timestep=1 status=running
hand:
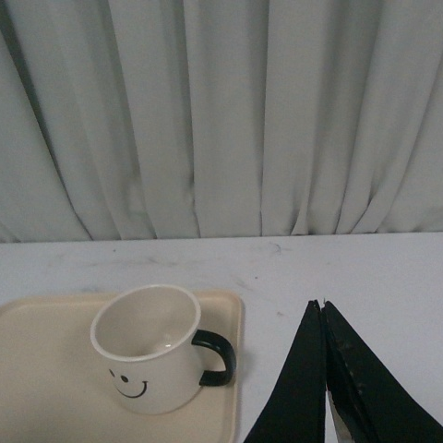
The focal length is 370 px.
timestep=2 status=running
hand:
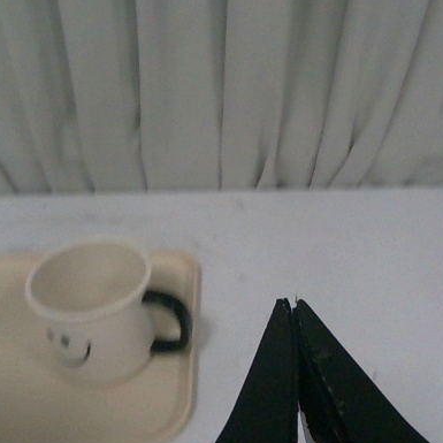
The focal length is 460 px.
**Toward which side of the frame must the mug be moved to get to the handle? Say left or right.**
right

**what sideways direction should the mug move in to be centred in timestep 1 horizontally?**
right

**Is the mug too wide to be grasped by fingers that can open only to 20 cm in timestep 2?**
nope

